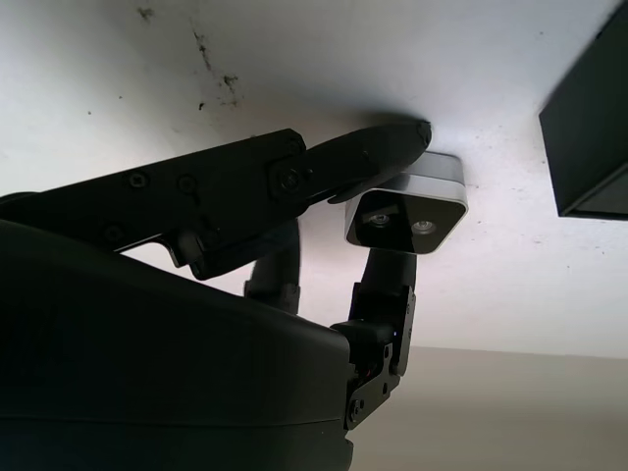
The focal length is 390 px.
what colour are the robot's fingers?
the fingers are black.
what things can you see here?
robot fingers, a small camera-like device, a dark boxy object, a marked pale surface
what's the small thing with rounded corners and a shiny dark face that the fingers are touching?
it looks like a small camera or sensor module with two round lens-like spots on its face.
The box near (594, 129) to the spot at pixel (27, 92), how far? No need to be exact. Use a full sentence.
The box near (594, 129) and the spot at pixel (27, 92) sit about 18cm from each other.
Estimate the true distance between the spot at pixel (333, 211) and the spot at pixel (195, 187). No need to be exact. Use a full sentence.
Measured in 3D, the distance from the spot at pixel (333, 211) to the spot at pixel (195, 187) is 13cm.
